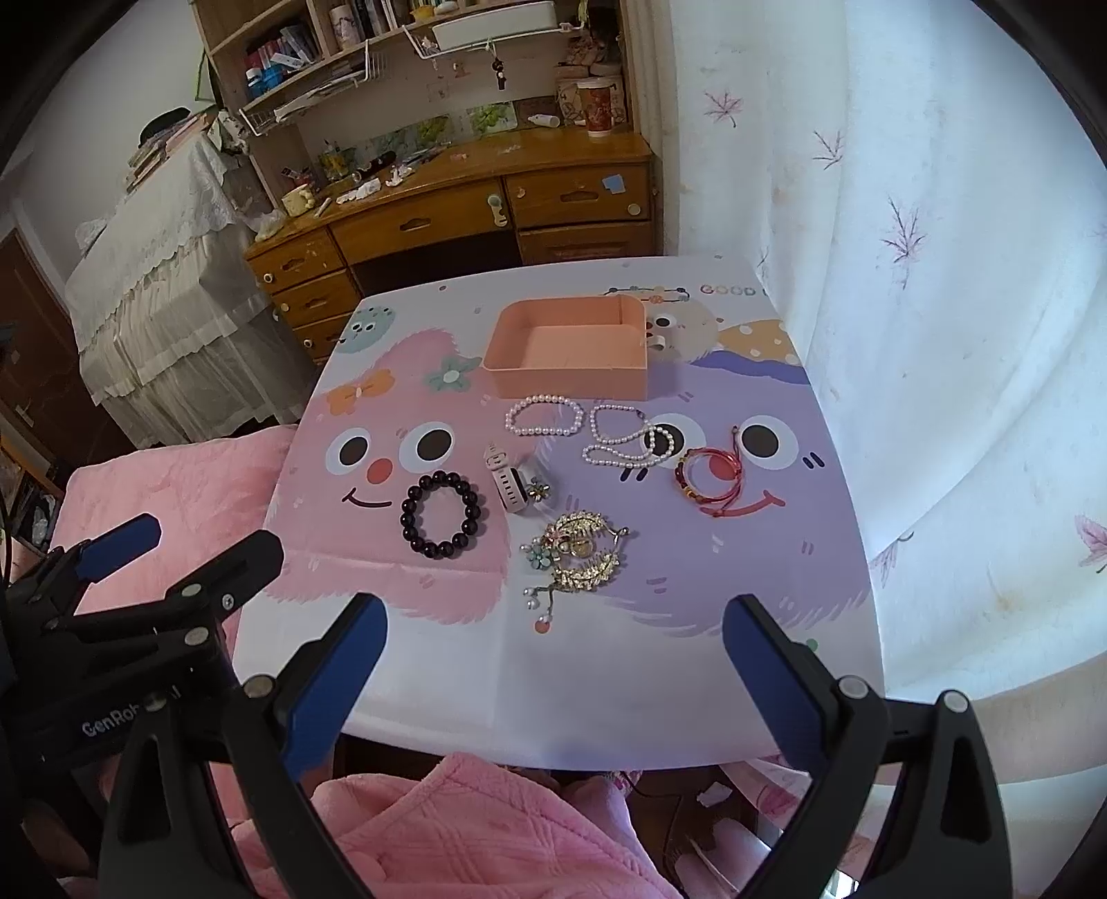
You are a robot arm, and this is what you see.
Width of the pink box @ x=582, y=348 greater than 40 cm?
no

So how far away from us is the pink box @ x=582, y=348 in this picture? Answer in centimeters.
Approximately 49.7 cm.

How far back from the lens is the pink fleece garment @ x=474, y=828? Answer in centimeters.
Somewhere near 17.1 cm.

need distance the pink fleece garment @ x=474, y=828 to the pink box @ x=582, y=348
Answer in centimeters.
My estimate is 48.5 cm.

